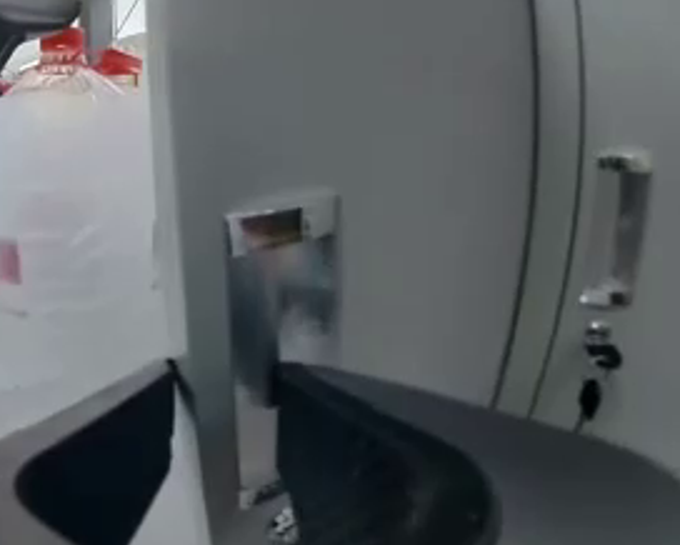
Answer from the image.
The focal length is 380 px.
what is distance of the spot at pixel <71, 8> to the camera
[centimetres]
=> 12cm
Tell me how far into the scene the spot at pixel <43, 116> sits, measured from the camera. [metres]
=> 0.31m
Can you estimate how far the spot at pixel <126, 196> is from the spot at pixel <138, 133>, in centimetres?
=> 9cm
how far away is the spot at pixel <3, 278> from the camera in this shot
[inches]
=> 14in
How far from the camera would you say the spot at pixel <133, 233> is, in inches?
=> 17in
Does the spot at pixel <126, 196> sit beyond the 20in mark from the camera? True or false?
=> false
